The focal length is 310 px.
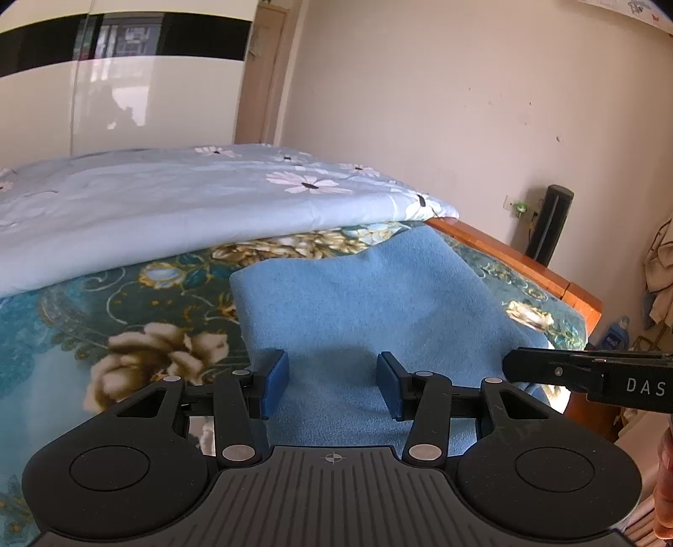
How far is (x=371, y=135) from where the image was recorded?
90.48 inches

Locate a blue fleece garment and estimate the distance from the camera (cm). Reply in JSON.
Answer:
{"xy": [362, 302], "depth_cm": 17.7}

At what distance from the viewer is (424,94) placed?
182.3 centimetres

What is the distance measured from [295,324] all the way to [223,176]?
2.215ft

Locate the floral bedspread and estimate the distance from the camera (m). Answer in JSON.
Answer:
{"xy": [126, 320], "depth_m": 0.313}

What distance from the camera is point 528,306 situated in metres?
0.506

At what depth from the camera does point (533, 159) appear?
140.3 cm

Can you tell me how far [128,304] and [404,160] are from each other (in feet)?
7.114

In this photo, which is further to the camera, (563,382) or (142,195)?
(142,195)

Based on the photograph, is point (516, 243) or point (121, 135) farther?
point (516, 243)

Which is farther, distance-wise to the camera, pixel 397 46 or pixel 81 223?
pixel 397 46

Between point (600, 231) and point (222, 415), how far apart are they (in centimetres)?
185.6

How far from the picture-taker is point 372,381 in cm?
14.1

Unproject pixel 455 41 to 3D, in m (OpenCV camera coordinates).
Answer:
(0.819, -1.651, 1.505)

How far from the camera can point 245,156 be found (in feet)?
3.664

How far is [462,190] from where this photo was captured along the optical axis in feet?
5.983

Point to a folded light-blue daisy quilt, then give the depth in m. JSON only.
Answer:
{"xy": [189, 202], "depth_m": 0.523}

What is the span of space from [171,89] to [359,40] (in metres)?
1.699

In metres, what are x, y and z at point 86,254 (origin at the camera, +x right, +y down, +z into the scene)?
(-0.363, -0.049, 0.356)

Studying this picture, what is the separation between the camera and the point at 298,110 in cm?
291.8
